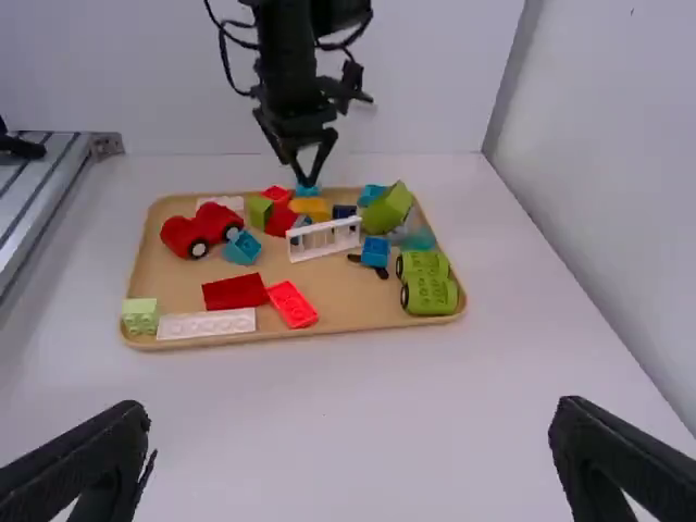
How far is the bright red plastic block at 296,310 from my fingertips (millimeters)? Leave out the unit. 367
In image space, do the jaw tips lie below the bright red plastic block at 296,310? yes
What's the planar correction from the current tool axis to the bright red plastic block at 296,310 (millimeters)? 59 left, 170 down
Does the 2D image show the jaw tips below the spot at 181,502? no
